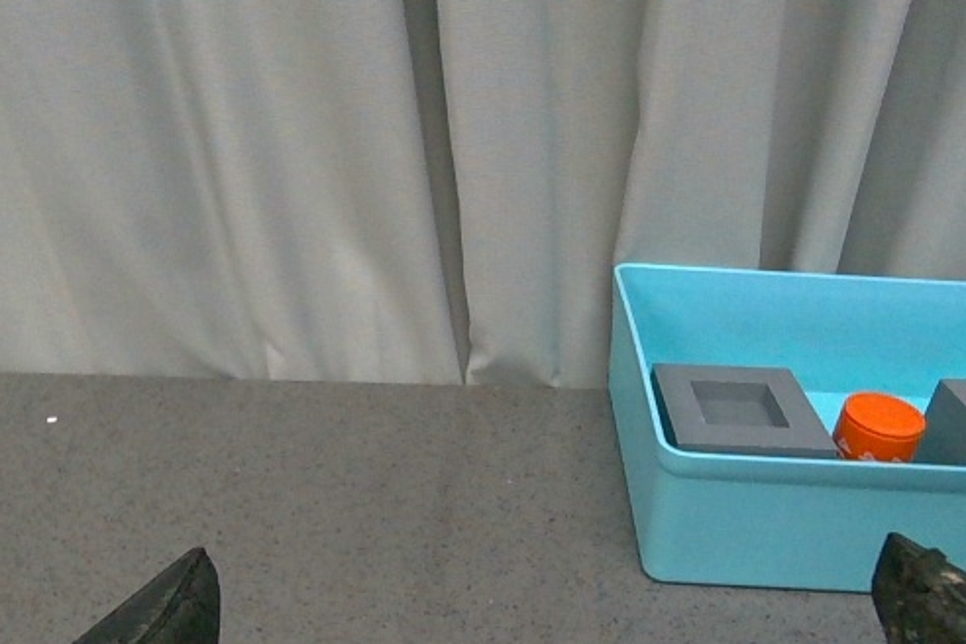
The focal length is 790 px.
how much distance between gripper fingers and the box at 719,519
I need it in cm.
=> 34.9 cm
Determine if the end effector, advanced 50 cm along its pointing direction, would still be short of the orange cylinder. Return a boolean.
=> False
Side offset from my fingertips to the orange cylinder? I need it in cm.
=> Right: 24.6 cm
